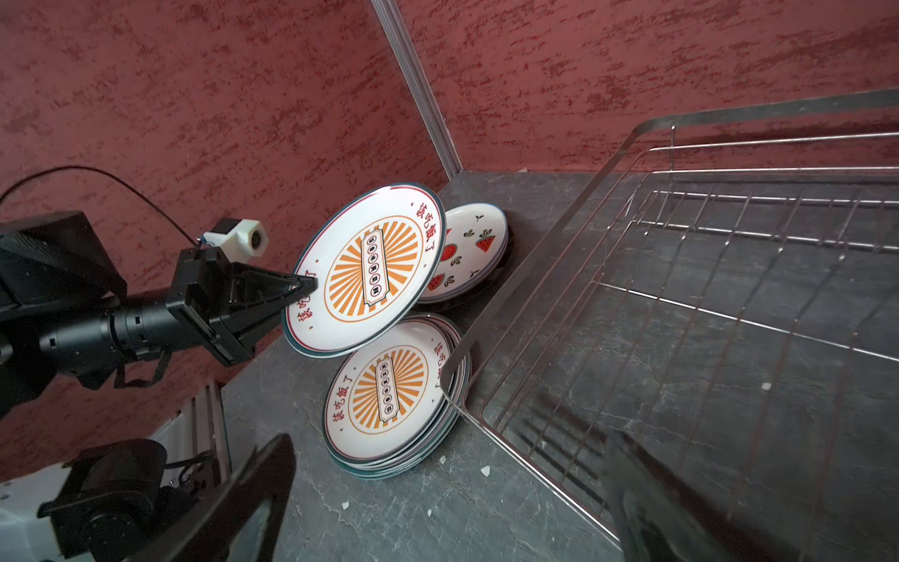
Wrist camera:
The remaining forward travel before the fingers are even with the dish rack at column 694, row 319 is 7.9 inches.
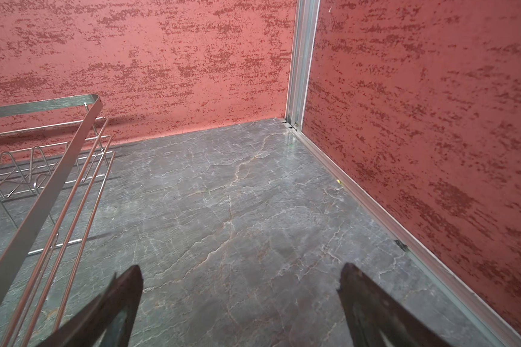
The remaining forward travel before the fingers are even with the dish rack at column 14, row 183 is 8.6 inches.
